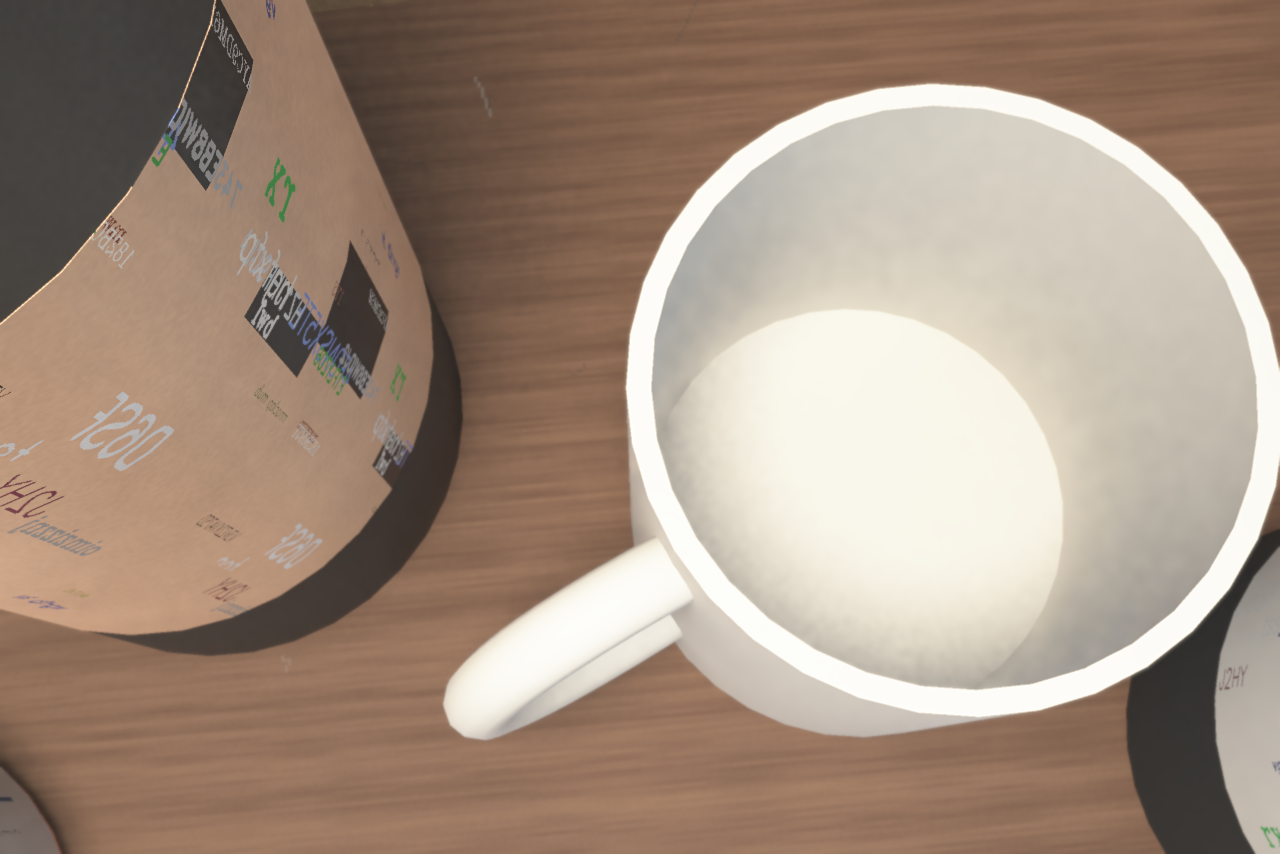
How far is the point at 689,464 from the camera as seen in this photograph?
25.6 centimetres

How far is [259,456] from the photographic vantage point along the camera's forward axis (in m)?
0.162

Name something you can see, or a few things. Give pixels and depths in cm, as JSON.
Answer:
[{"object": "mug", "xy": [919, 428], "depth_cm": 25.8}]

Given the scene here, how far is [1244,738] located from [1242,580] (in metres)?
0.030

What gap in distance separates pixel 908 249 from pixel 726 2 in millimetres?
81

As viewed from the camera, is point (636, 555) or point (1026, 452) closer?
point (636, 555)

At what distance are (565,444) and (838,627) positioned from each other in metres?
0.060

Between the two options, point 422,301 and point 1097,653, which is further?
point 422,301

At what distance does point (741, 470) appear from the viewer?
0.840 feet

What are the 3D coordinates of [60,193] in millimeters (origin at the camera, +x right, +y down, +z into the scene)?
(-41, -17, 99)

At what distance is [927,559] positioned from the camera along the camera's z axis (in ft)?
0.827

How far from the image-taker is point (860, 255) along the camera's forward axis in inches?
9.29

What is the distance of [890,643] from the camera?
0.815 feet

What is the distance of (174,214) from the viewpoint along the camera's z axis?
115 millimetres

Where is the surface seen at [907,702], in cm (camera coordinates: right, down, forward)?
(3.1, 3.2, 16.5)

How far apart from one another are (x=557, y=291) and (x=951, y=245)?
78 mm

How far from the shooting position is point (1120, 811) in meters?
0.245

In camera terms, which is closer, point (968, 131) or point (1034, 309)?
point (968, 131)
